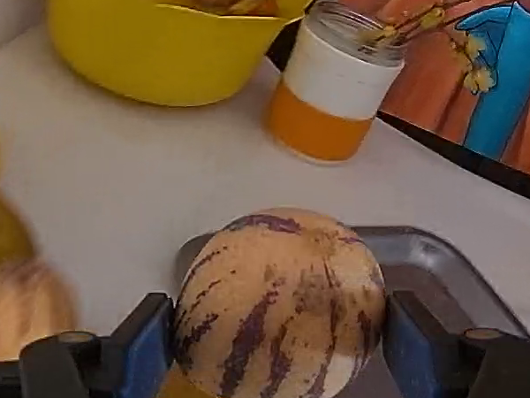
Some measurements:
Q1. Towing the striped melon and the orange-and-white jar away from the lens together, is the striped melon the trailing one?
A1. yes

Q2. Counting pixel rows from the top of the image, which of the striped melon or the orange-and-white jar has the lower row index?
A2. the orange-and-white jar

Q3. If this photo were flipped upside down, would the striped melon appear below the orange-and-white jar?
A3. no

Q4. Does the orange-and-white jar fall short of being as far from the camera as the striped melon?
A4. no

